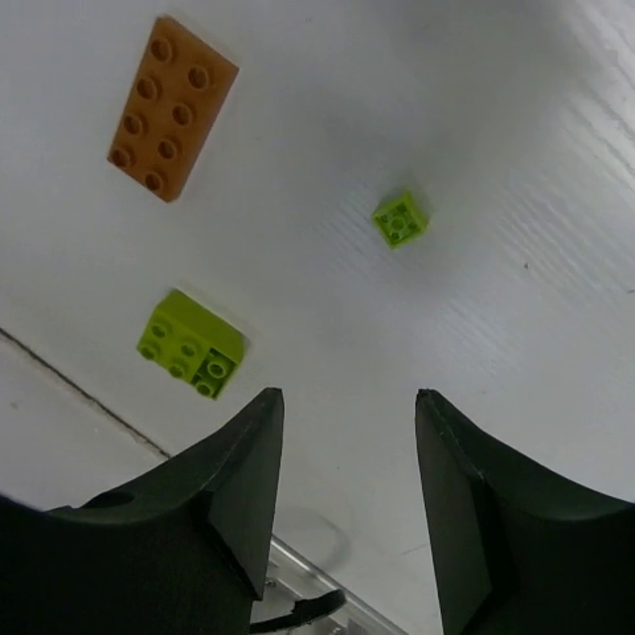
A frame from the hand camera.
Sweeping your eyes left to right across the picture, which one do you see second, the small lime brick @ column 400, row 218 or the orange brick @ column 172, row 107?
the small lime brick
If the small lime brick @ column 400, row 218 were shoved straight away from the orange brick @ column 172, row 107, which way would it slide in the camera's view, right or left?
right
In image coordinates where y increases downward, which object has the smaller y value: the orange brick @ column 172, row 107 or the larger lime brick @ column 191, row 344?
the orange brick
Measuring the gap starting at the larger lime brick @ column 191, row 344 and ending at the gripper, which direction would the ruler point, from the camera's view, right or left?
right
